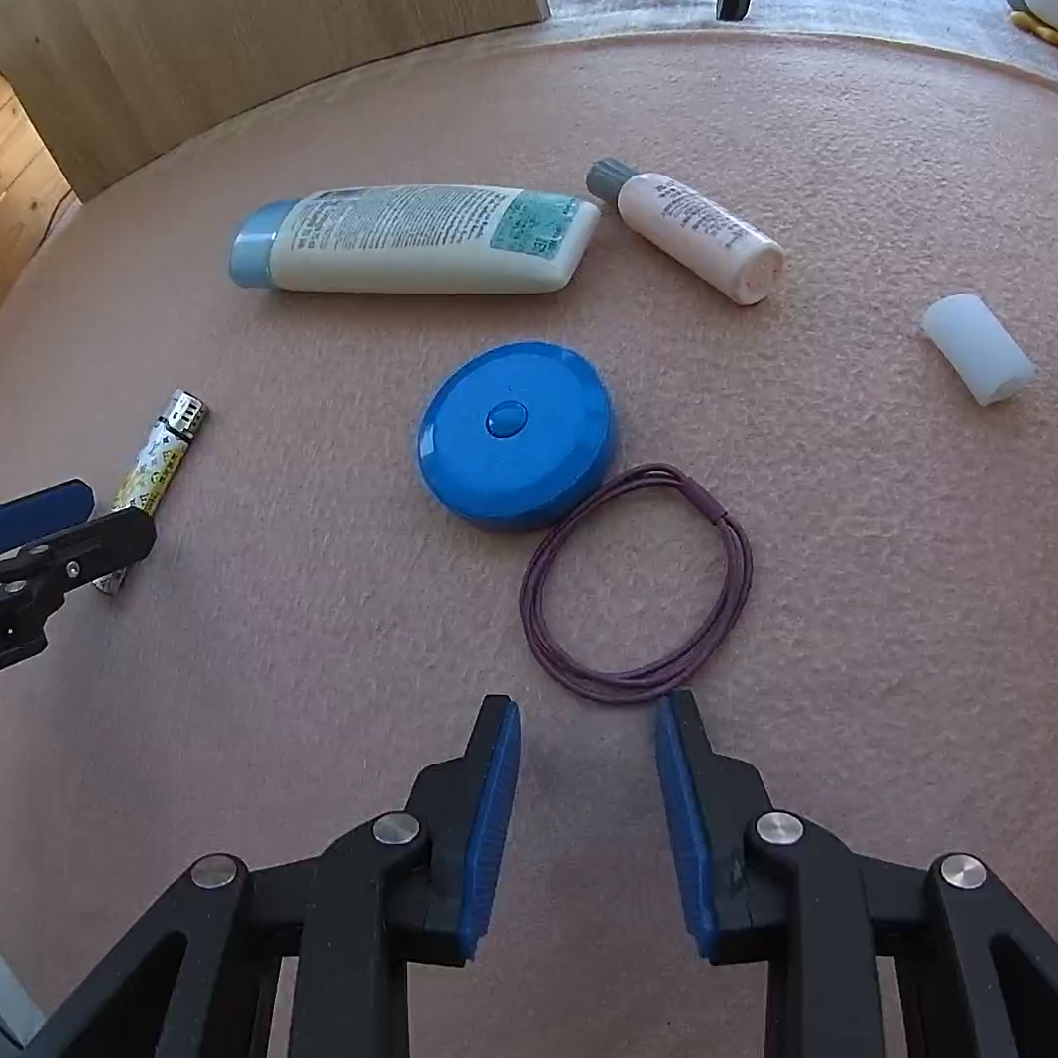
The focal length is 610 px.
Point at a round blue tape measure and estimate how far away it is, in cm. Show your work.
Location: (517, 445)
Edge pixels: (440, 502), (596, 369)
Size in the image = sqrt((596 - 440)^2 + (502 - 369)^2) = 205 px
True size: about 5.0 cm
Distance from the camera = focal length * true size / size in the image = 610 * 5.0 / 205 = 14.9 cm
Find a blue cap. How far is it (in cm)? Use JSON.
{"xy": [260, 246], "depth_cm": 18.4}
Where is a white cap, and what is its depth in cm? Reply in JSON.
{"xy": [977, 350], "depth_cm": 12.5}
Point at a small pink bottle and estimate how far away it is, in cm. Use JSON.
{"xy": [694, 228], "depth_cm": 14.6}
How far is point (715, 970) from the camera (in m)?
0.11
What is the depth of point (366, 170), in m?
0.23
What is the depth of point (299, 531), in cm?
16.7
